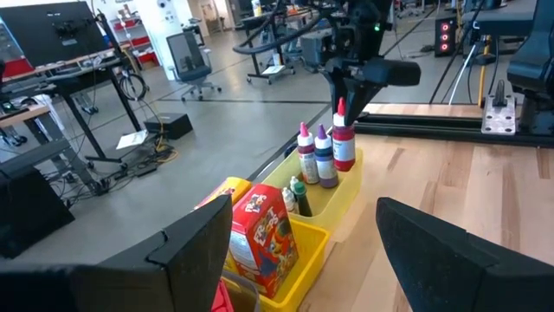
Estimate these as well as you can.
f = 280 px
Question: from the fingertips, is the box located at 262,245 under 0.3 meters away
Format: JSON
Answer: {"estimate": true}

